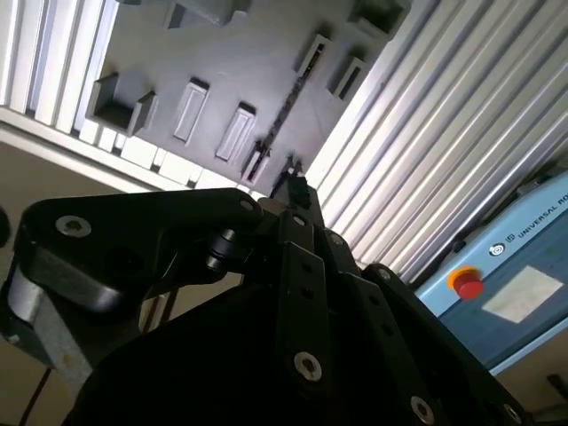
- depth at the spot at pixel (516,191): 38.9 cm
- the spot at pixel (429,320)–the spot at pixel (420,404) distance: 3.9 cm
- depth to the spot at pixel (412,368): 7.4 cm
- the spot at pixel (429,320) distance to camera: 10.0 cm
